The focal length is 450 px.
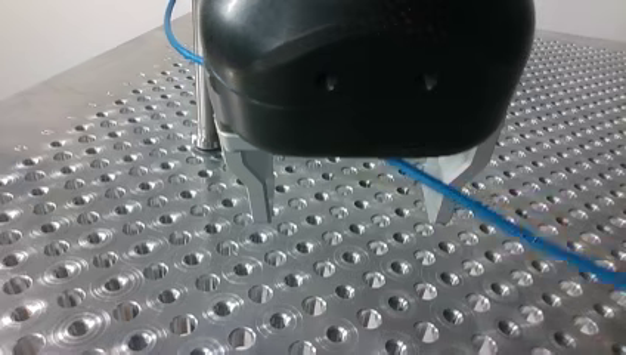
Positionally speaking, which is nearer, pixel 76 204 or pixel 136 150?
pixel 76 204

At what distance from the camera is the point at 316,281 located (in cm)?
17.3

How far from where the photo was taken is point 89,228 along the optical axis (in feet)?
0.601

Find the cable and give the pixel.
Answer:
(532, 234)

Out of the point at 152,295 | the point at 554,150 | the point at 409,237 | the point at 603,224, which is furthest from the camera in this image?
the point at 554,150

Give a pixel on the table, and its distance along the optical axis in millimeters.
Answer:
[146,259], 172 millimeters

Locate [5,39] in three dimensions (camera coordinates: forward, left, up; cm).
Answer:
(97.0, 67.9, 33.0)

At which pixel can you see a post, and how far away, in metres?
[200, 82], 0.229 metres

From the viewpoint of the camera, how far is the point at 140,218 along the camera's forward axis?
192mm

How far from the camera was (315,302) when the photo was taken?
164mm

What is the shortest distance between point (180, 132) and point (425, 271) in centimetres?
16.0

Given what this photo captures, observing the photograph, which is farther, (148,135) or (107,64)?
(107,64)

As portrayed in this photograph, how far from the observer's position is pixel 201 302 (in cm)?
15.8

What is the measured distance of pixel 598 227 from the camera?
0.226m

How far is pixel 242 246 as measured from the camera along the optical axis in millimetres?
185

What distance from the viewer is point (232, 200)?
0.211 meters

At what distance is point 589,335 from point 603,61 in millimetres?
456

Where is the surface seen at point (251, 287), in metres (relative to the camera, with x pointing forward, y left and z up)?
(0.166, 0.025, -0.036)
